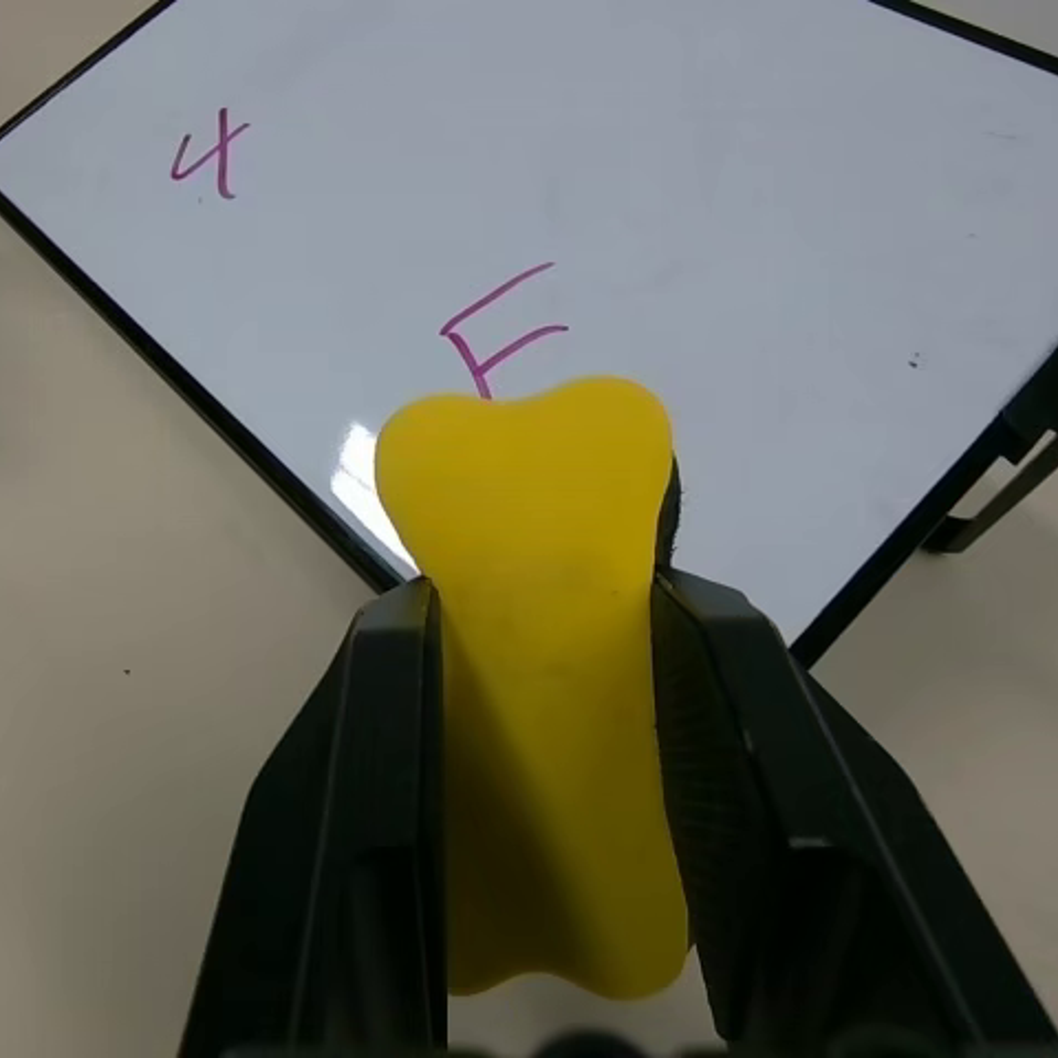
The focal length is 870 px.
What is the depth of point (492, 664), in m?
0.09
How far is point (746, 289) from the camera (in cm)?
20.0
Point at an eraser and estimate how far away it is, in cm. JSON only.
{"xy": [534, 664], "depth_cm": 9.2}
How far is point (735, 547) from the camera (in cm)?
17.5
